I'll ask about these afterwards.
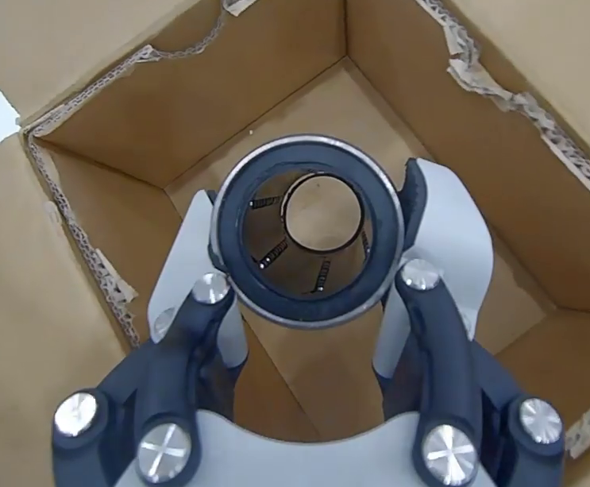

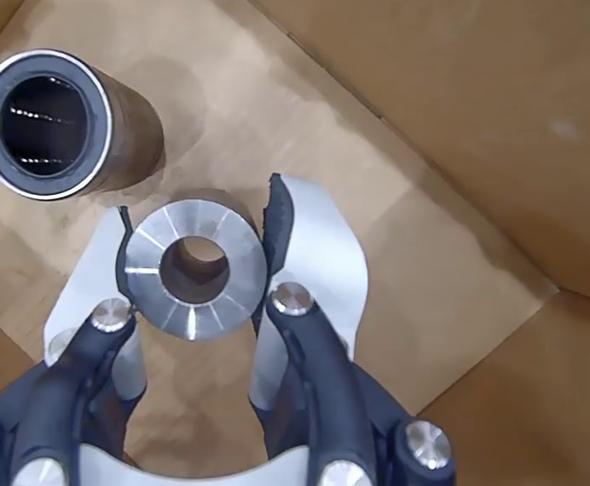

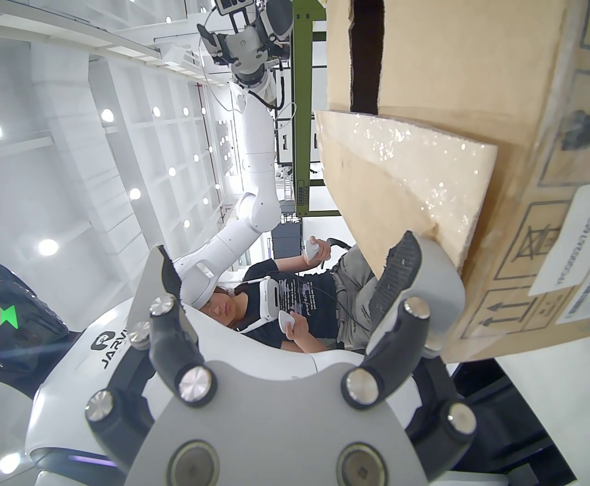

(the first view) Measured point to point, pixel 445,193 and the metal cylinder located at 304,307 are 4.6 centimetres apart.
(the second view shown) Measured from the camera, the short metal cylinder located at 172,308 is 9.8 centimetres away.
